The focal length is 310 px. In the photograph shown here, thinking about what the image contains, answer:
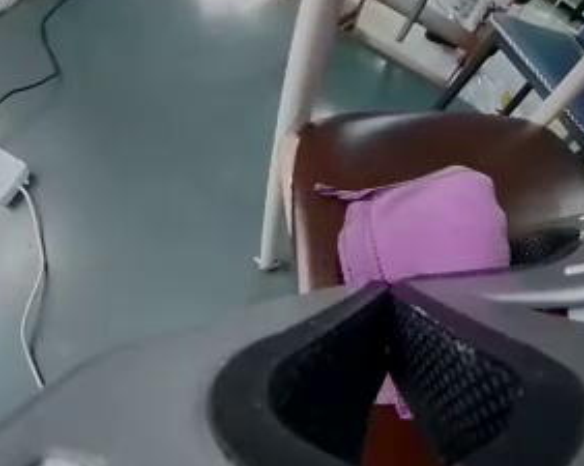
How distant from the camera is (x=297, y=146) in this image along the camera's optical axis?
0.800 feet

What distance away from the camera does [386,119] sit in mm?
261

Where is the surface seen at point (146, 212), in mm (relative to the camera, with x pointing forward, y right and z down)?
(609, -277, -29)

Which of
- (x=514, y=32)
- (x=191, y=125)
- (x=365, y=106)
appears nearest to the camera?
(x=514, y=32)

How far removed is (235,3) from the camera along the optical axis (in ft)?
3.091

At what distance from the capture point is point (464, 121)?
27.5cm

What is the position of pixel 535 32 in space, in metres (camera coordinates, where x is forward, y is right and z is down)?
(0.423, 0.495, -0.395)

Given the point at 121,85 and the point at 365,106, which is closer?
the point at 121,85

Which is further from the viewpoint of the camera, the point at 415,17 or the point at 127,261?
the point at 415,17

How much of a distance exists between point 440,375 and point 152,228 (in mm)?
596

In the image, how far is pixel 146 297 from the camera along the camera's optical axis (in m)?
0.551

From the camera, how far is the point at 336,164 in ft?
0.770

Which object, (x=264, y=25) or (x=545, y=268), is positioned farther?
(x=264, y=25)

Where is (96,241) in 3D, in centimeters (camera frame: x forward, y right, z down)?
(57.4, -35.6, 3.1)

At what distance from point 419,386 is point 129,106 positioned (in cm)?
81.0

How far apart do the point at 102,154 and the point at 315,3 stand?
64.2 centimetres

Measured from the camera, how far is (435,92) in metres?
0.920

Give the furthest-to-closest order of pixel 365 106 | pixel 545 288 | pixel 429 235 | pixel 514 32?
pixel 365 106 > pixel 514 32 > pixel 429 235 > pixel 545 288

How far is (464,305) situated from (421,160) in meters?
0.188

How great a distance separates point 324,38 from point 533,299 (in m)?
0.183

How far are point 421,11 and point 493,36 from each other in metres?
0.599

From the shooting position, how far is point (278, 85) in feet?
2.630

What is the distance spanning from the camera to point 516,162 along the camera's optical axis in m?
0.264
